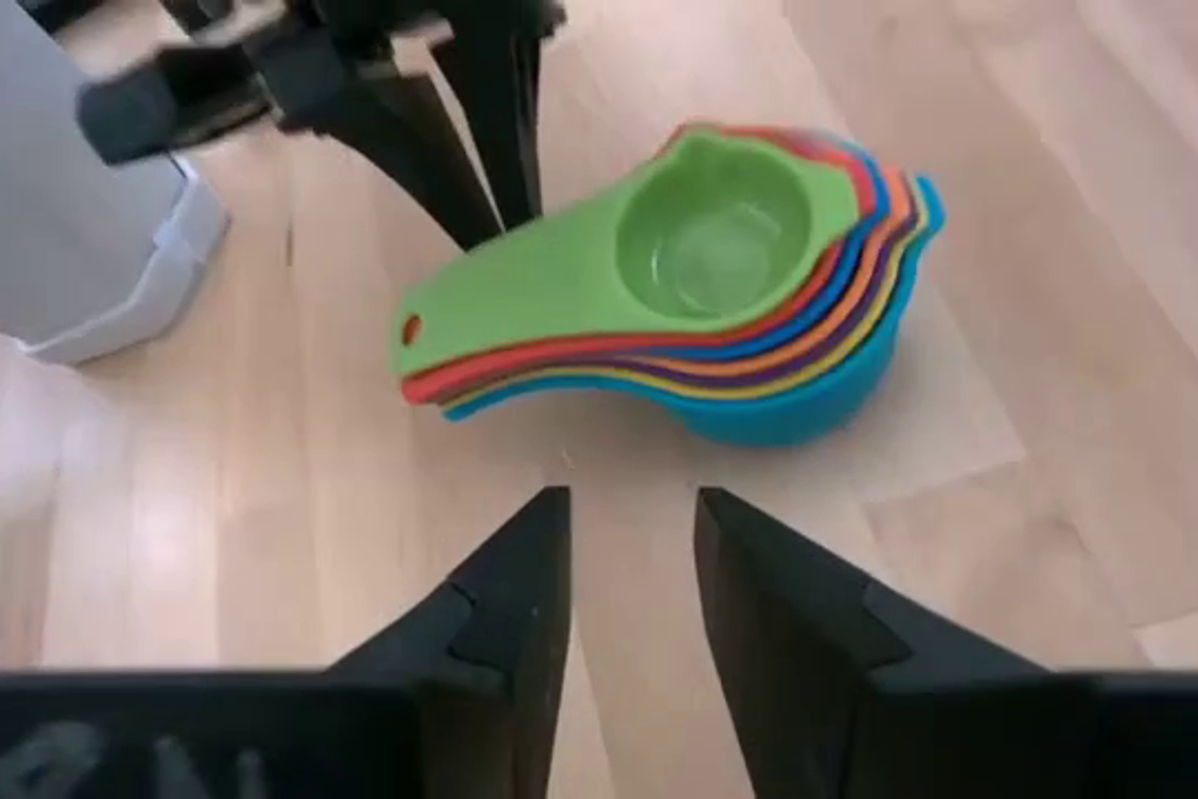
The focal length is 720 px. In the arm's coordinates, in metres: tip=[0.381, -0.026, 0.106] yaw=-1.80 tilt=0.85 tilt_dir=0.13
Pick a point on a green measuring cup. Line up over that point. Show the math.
Green measuring cup: pixel (679, 254)
Spot straight below the gripper: (761, 615)
Offset right in the image ≈ -0.005 m
Offset up in the image ≈ 0.088 m
Image right, in the arm's axes = (cos(yaw), sin(yaw)) = (cos(-1.80), sin(-1.80)) = (-0.227, -0.974)
Image up, in the arm's axes = (-sin(yaw), cos(yaw)) = (0.974, -0.227)
Move = offset right * image right + offset up * image up = -0.005 * (-0.227, -0.974) + 0.088 * (0.974, -0.227) = (0.087, -0.015) m
Goal = tip + move = (0.381, -0.026) + (0.087, -0.015) = (0.468, -0.041) m
Length of the move = sqrt(0.087^2 + (-0.015)^2) = 0.088 m
Lined up before the move (within 0.02 m)? 0.088 >= 0.02, so no
